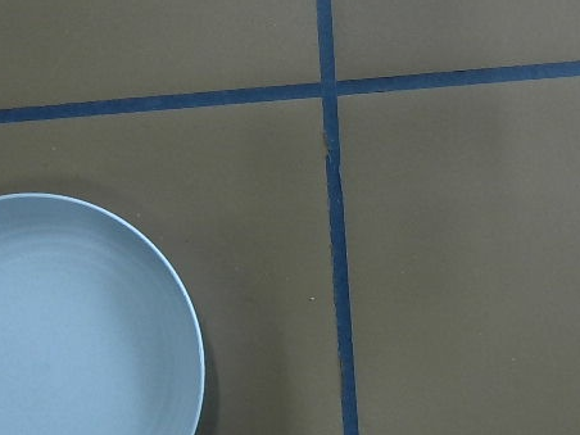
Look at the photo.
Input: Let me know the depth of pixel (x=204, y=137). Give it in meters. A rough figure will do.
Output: Estimated at 0.42 m.
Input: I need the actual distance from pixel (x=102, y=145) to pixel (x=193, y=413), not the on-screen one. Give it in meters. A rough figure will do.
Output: I'd say 0.19 m.
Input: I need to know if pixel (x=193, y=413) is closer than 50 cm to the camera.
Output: Yes.
